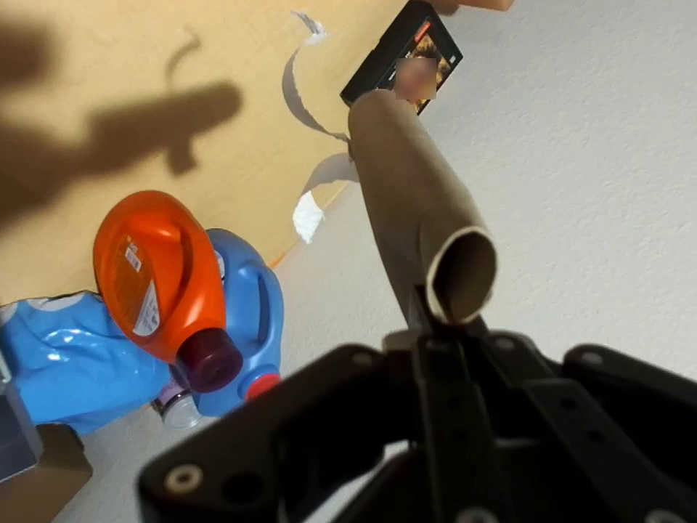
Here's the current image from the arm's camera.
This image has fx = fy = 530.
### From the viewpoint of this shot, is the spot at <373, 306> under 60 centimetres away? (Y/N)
N

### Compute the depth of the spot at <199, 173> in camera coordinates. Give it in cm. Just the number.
83.2

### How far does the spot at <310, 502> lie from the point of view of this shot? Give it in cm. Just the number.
10.6

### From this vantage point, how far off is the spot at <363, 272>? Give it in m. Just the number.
0.976

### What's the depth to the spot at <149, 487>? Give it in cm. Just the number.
8.1

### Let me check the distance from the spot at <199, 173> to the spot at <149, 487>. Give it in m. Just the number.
0.797

